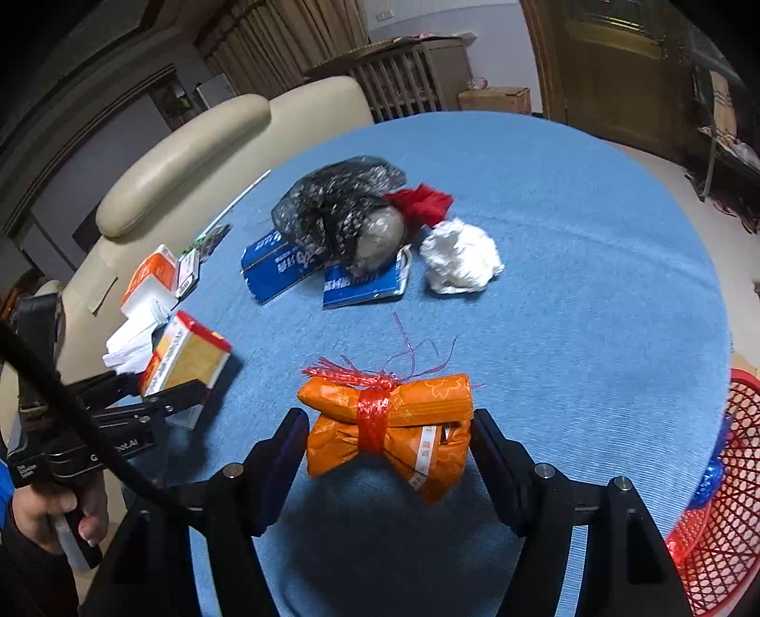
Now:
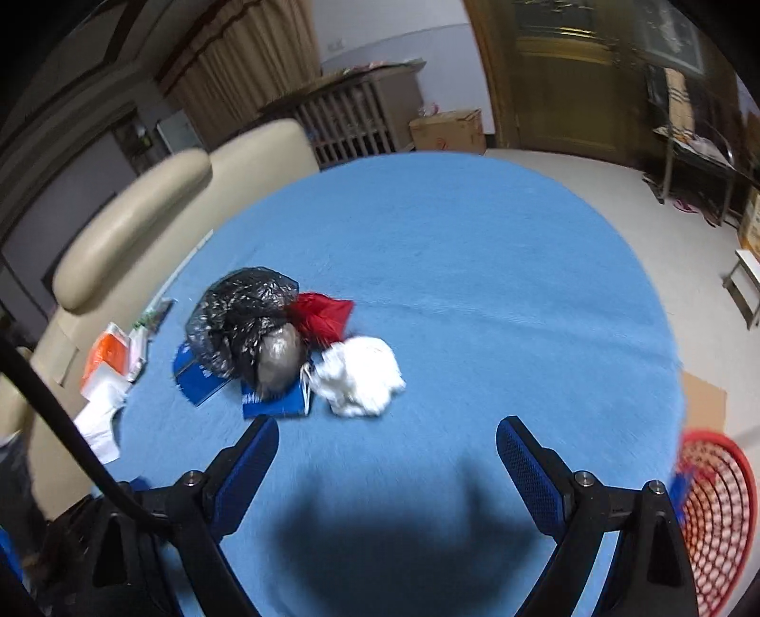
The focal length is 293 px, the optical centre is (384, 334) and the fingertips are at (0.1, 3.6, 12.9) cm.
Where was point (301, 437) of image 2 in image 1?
[394, 318]
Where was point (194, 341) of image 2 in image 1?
[280, 226]
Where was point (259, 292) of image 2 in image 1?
[365, 175]
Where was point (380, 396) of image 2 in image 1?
[485, 273]
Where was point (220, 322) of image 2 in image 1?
[318, 201]
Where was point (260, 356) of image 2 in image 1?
[364, 228]
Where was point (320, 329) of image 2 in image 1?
[425, 212]
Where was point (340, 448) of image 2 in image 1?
[439, 325]
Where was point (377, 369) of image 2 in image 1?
[481, 250]
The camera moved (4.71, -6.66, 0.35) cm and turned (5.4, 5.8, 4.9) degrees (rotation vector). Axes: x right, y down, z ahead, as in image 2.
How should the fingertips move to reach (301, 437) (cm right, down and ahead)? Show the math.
In image 1: (394, 318)
Lens distortion: too large to triangulate
Depth ≈ 20.3 cm
Right of the camera ≈ -6.2 cm
Down from the camera ≈ 7.8 cm
From the fingertips = (right, down, depth) - fingertips = (-6.2, 7.8, 20.3) - (0.1, 3.6, 12.9) = (-6.3, 4.2, 7.4) cm
Between the fingers? no
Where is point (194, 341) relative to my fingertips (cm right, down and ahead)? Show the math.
In image 1: (280, 226)
Lens distortion: too large to triangulate
Depth ≈ 20.2 cm
Right of the camera ≈ -15.4 cm
Down from the camera ≈ 0.6 cm
From the fingertips = (right, down, depth) - fingertips = (-15.4, 0.6, 20.2) - (0.1, 3.6, 12.9) = (-15.5, -3.0, 7.3) cm
Between the fingers? no
